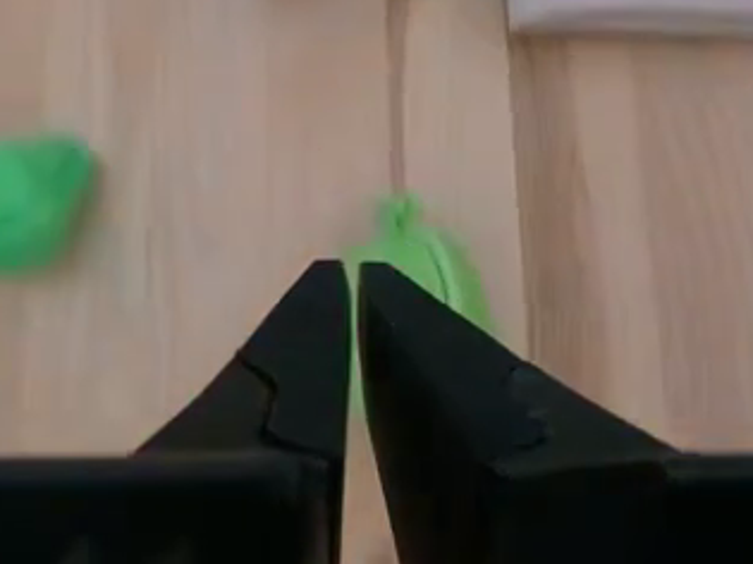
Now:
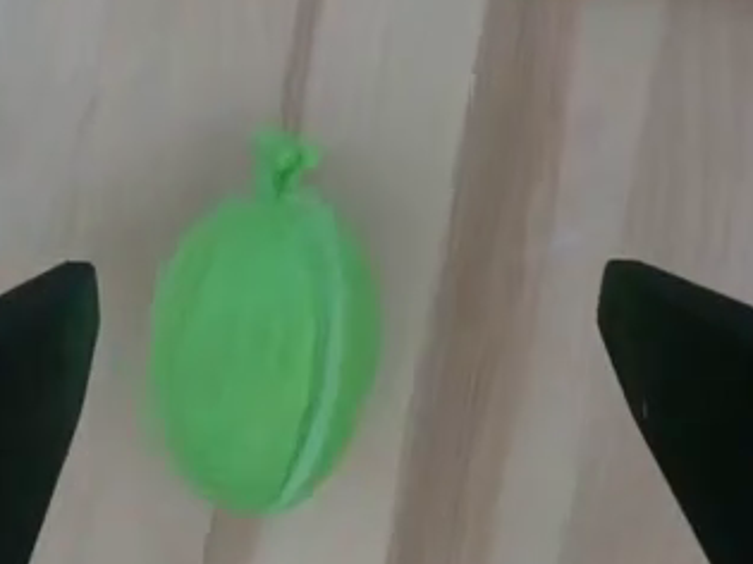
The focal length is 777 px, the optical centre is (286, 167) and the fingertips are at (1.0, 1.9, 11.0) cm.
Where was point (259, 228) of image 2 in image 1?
[392, 254]
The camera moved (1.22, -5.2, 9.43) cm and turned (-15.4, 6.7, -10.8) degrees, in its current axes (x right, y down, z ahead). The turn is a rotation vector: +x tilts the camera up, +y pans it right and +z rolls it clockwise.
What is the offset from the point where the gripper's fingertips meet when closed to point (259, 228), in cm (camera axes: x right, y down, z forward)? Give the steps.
Match in image 1: (392, 254)
Lens distortion: small
With the camera's turn undone = (392, 254) rotated by (15.4, -6.7, 10.8) degrees = (302, 55)
Disparity in y = 55 - 228 = -173 px
Pixels from centre = 55 - 167 = -112 px
Depth = (focal length × move down - pixels from centre × move ahead) / disparity = (777 × (-5.2) - (-112) × 9.43) / (-173) = (-4040.4 - (-1056.16)) / (-173) = -2984.24 / (-173) = 17.2 cm
Right of the camera = (x - centre x) × depth / focal length = (259 - 286) × 17.2 / 777 = -0.6 cm
Down from the camera = (y - centre y) × depth / focal length = (228 - 167) × 17.2 / 777 = 1.4 cm
Offset = (right, down, depth) - fingertips = (-0.6, 1.4, 17.2) - (1.0, 1.9, 11.0) = (-1.6, -0.5, 6.2) cm
Between the fingers? no
